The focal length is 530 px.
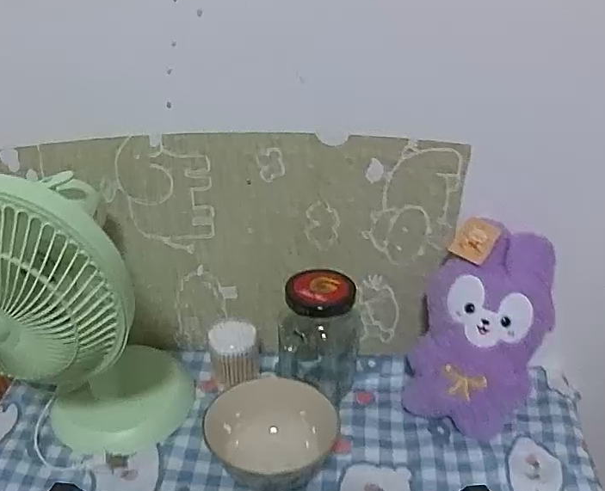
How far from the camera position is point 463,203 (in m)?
0.55

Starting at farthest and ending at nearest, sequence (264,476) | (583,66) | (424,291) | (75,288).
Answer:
(424,291)
(583,66)
(264,476)
(75,288)

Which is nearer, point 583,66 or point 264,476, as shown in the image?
point 264,476

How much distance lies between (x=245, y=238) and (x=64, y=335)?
251mm

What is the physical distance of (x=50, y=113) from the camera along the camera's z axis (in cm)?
51.9

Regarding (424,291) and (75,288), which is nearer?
(75,288)

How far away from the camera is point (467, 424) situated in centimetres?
52.3

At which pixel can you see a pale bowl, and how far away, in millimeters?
(273, 433), 499 millimeters

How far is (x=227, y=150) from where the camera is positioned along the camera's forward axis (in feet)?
1.76

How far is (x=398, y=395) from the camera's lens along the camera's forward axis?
1.930 feet

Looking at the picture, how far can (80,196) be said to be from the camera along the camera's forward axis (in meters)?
0.48

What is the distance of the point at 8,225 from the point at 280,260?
0.32 meters

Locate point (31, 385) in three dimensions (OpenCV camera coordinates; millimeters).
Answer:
(-343, 166, 590)

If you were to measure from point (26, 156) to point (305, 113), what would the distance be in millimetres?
314

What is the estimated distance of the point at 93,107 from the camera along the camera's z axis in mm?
517

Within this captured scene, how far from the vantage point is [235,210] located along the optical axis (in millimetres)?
569

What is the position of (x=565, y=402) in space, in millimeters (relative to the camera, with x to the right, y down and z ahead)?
(326, 177, 571)

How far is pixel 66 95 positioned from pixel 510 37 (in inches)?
17.64
